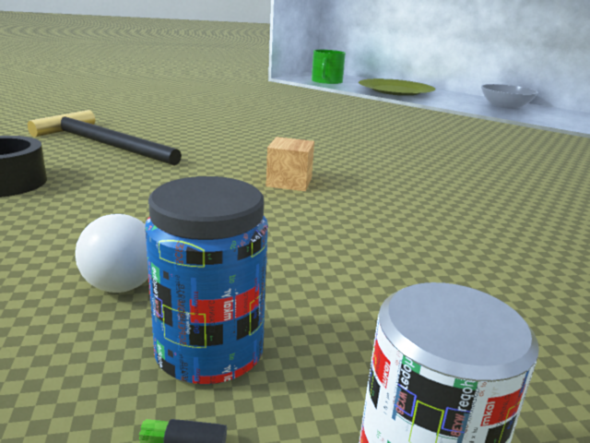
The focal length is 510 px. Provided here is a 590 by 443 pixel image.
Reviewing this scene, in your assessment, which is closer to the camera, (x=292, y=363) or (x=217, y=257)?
(x=217, y=257)

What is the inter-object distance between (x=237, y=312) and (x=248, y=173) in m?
0.430

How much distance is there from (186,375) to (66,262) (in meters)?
0.214

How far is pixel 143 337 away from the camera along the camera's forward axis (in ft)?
1.279

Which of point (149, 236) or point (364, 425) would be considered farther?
point (149, 236)

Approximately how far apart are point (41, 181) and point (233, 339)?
44.3 centimetres

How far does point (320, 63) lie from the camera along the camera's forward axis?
4.578 feet

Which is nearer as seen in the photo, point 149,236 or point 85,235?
point 149,236

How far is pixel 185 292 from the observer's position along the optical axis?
0.311 metres

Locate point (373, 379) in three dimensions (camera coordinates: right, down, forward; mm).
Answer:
(39, 78, 253)

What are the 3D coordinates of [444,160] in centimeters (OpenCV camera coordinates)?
(25.0, -10.2, 85.2)

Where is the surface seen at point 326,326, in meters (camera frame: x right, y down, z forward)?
(0.026, 0.085, 0.416)

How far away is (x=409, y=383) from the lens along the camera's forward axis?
0.227 metres

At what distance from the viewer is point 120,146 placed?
0.788m

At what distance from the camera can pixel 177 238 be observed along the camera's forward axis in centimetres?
30.2

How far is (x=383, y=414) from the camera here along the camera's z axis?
247 millimetres

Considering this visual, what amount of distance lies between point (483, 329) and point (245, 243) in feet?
0.469

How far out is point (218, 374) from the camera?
33.9 cm

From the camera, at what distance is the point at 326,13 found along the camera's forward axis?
1548 millimetres

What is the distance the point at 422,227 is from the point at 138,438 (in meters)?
0.404

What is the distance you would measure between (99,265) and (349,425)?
22.8 centimetres

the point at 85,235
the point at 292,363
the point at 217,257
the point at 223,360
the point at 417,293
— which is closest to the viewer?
the point at 417,293

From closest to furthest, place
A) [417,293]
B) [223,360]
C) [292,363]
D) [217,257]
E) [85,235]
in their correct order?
1. [417,293]
2. [217,257]
3. [223,360]
4. [292,363]
5. [85,235]
